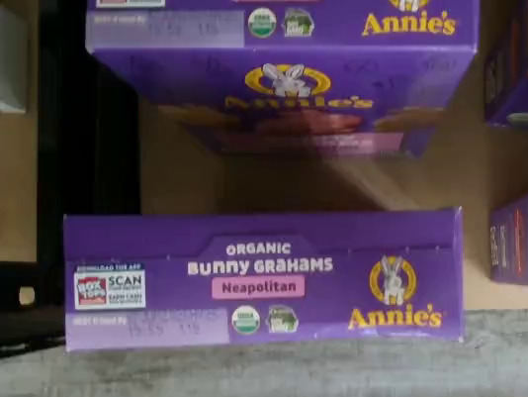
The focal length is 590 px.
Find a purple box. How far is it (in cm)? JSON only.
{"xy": [154, 281], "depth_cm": 20.3}
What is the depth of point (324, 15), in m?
0.210
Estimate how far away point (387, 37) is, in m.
0.210
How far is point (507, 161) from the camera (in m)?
0.397
